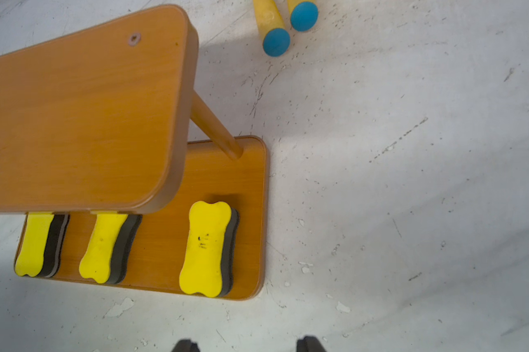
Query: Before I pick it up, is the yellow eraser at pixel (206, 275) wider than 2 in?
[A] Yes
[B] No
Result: [B]
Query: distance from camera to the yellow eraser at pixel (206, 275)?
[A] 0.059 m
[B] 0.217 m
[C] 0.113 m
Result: [B]
